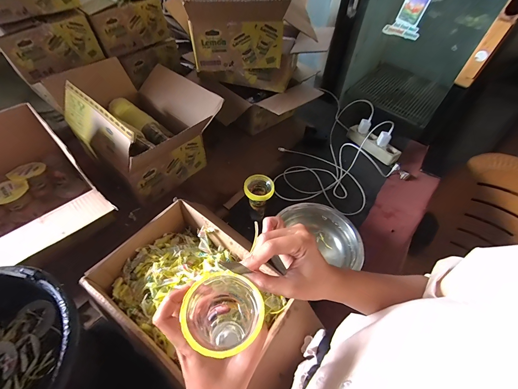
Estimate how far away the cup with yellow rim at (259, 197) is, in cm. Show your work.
Edge pixels: (258, 174), (258, 222)
True size ~ 12.8 cm
Apparent size = 222 - 174 = 48 px
Focal length ~ 260 px
Distance = focal length * true size / apparent size = 260 * 12.8 / 48 = 69.3 cm
